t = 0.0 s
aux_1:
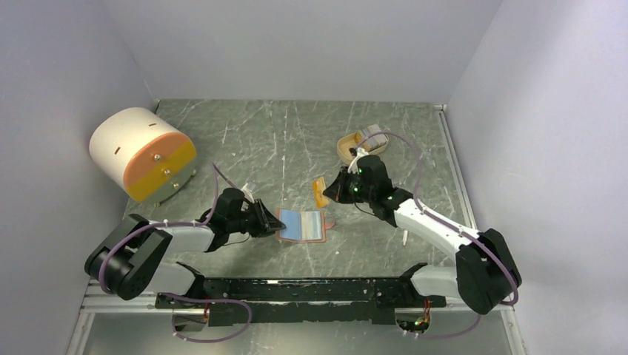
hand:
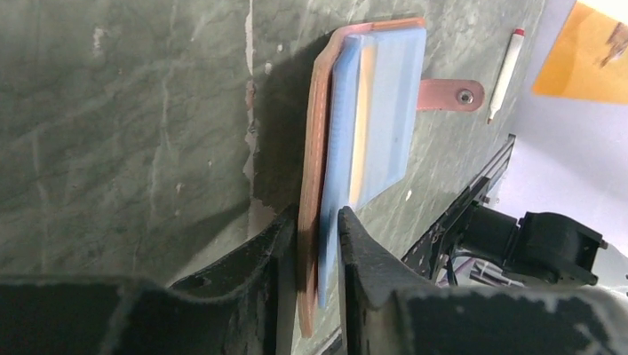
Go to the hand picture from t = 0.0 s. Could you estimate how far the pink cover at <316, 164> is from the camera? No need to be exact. Somewhere near 14cm.
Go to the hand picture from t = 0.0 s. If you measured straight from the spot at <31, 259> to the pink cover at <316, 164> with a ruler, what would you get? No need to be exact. They're about 9cm apart.
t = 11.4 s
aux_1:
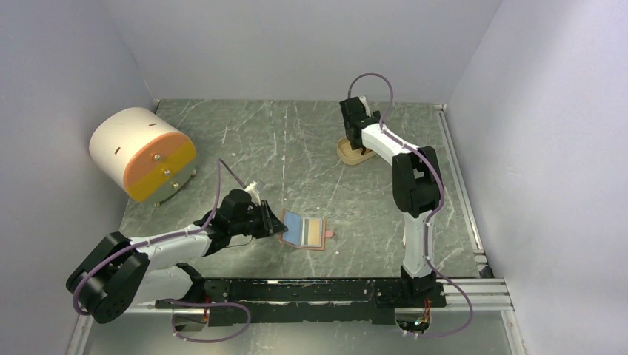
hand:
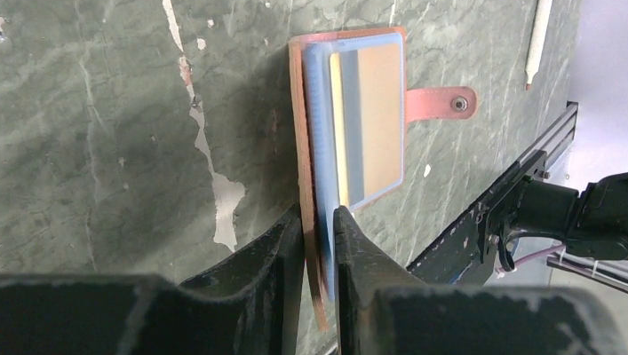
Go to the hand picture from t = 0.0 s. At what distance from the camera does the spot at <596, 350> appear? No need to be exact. Depth: 3cm.
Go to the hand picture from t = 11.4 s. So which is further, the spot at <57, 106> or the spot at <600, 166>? The more distant is the spot at <600, 166>.
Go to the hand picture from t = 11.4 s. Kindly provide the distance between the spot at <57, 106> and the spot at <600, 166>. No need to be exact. That's roughly 78cm.
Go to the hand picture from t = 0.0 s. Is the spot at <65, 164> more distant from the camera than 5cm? yes
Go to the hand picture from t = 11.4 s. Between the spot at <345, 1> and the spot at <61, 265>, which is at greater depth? Looks like the spot at <345, 1>.
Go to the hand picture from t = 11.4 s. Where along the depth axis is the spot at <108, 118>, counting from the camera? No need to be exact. Close to 13cm.
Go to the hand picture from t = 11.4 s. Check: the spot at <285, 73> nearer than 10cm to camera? no
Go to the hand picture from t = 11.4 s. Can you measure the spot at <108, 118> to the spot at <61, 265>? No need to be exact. I'd say 5cm.
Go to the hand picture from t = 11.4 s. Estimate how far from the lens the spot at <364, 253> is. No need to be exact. It's roughly 10cm from the lens.
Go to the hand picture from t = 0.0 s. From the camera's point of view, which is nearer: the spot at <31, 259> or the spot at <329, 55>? I'd say the spot at <31, 259>.
